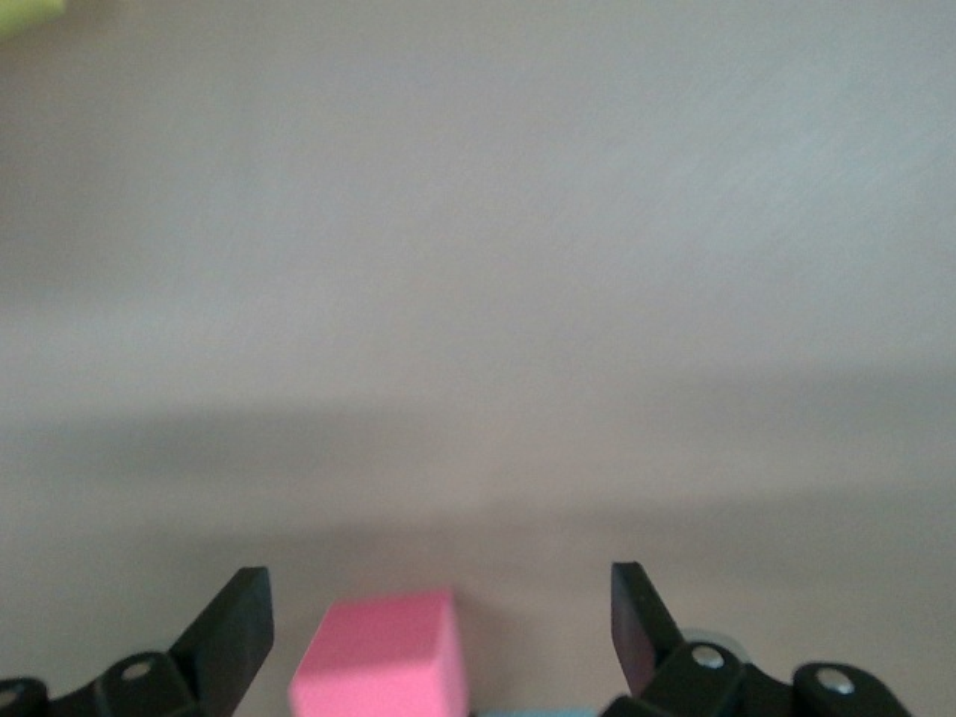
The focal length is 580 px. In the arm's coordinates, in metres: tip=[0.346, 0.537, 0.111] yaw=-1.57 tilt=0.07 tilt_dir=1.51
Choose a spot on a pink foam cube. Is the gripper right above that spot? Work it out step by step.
Pink foam cube: pixel (380, 674)
Spot straight below the gripper: (471, 459)
Error right in the image ≈ -0.032 m
Error up in the image ≈ -0.069 m
Image right, in the arm's axes = (cos(yaw), sin(yaw)) = (cos(-1.57), sin(-1.57)) = (0.001, -1.000)
Image up, in the arm's axes = (-sin(yaw), cos(yaw)) = (1.000, 0.001)
Move = error right · image right + error up · image up = -0.032 · (0.001, -1.000) + (-0.069) · (1.000, 0.001) = (-0.069, 0.032) m
New position = tip + move = (0.346, 0.537) + (-0.069, 0.032) = (0.277, 0.569) m
Length of the move = √((-0.069)² + 0.032²) = 0.076 m
Lined up (within 0.02 m)? 0.076 ≥ 0.02, so no
